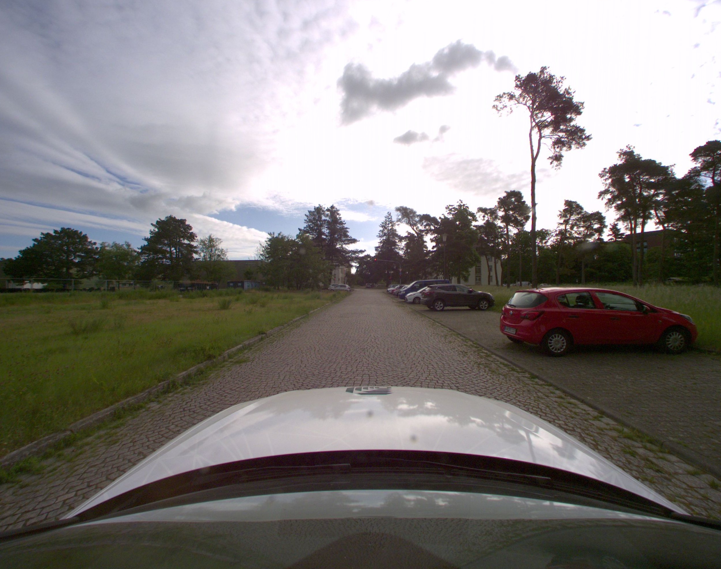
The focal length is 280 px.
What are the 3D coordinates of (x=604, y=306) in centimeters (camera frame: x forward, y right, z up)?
(610, 540, -48)

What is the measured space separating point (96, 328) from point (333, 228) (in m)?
57.2

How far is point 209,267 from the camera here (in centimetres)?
7045

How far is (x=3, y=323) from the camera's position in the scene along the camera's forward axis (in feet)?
35.5

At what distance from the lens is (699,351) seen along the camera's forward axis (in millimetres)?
5954

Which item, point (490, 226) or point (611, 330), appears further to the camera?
point (490, 226)

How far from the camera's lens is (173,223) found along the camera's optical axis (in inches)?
2708

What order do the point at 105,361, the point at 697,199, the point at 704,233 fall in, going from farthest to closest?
1. the point at 704,233
2. the point at 697,199
3. the point at 105,361

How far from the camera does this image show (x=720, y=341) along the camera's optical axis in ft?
19.2

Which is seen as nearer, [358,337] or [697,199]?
[358,337]

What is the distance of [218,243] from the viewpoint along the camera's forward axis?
7381 centimetres

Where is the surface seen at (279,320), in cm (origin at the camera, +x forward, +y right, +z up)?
(1120, -321, -140)

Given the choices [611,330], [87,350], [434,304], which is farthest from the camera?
[434,304]

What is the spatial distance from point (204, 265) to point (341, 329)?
74153 millimetres

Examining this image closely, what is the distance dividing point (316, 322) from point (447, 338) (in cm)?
575

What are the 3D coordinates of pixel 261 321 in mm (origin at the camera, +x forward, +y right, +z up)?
(9976, -3505, -1304)

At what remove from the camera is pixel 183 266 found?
68866mm

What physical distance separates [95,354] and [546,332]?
31.5ft

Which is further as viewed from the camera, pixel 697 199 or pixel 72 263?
pixel 72 263

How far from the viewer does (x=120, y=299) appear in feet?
81.5

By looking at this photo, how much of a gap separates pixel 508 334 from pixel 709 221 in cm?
5706

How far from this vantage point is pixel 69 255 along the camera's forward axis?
7188 cm

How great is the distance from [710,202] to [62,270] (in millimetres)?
134600
